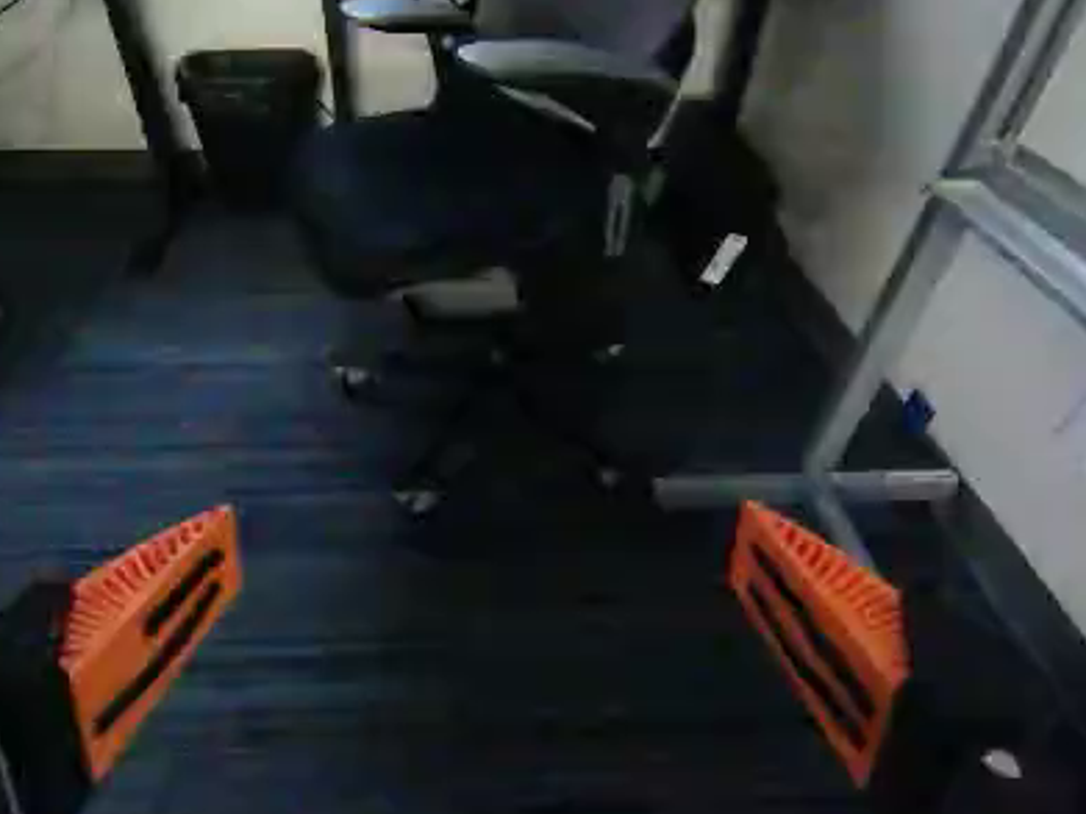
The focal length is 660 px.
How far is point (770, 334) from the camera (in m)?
1.61
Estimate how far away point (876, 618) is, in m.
0.13
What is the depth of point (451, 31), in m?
1.13
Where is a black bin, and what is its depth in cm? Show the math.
Pixel: (254, 95)
Endpoints: (248, 51), (248, 206)
Apparent size = 206 - 51 = 155 px
Real size ≈ 43.4 cm
Distance from the camera = focal length × real size / apparent size = 660 × 43.4 / 155 = 184.8 cm
